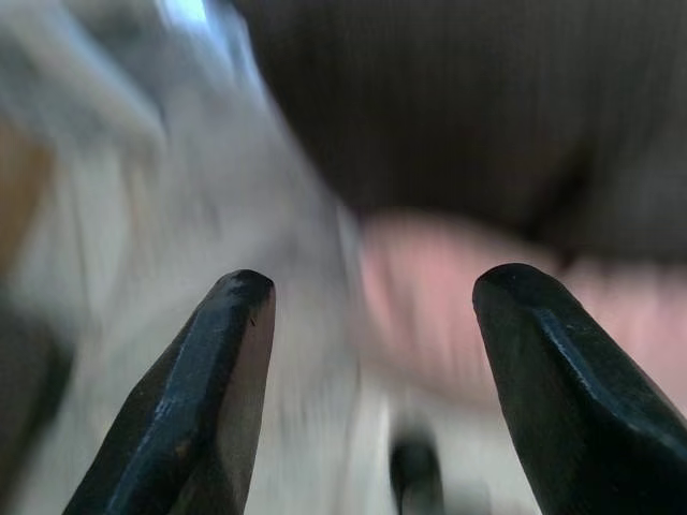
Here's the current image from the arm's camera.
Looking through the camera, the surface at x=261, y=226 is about 81.1 cm away.
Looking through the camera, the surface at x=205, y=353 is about 6.5 cm away.
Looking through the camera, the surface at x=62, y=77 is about 74.5 cm away.
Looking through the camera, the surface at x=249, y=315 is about 7.5 cm away.
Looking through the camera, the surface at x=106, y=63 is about 76.8 cm away.
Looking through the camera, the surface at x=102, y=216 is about 84.9 cm away.
